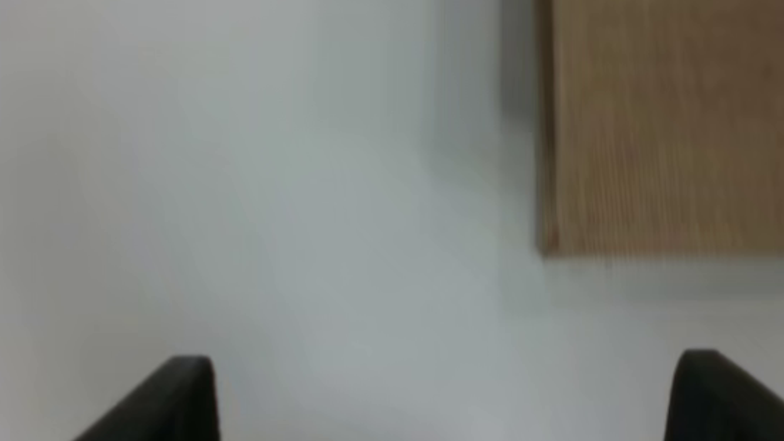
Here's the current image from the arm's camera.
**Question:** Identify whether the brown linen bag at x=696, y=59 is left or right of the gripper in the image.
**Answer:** right

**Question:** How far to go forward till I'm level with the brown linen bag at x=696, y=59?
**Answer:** 24.5 cm

